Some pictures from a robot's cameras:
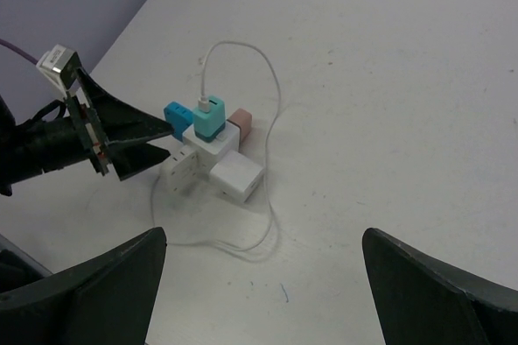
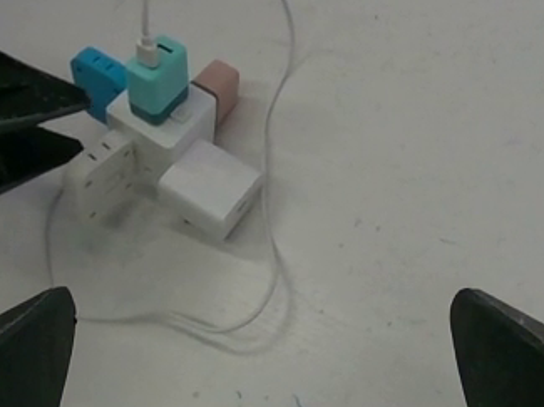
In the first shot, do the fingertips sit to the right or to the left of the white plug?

right

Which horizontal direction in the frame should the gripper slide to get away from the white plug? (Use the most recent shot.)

right

